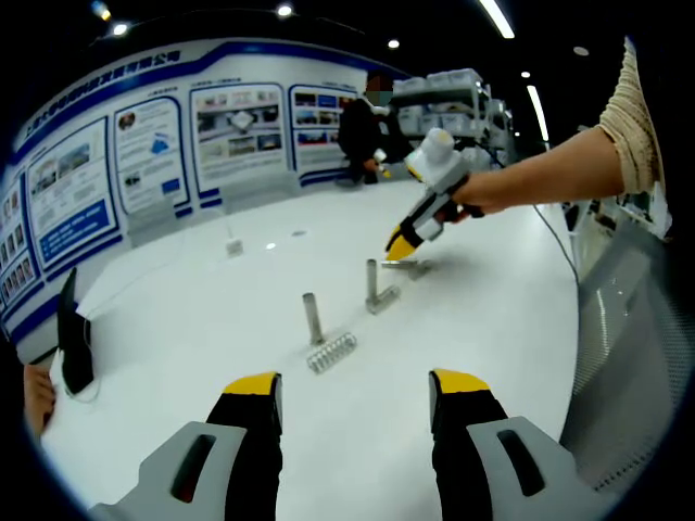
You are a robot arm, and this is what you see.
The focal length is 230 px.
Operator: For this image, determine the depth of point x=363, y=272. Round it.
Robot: The camera is 36 centimeters from point x=363, y=272.
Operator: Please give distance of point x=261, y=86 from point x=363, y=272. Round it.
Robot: Just about 230 centimeters.
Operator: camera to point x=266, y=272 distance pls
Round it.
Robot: 38 centimeters.
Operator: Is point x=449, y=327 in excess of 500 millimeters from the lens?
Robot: No.
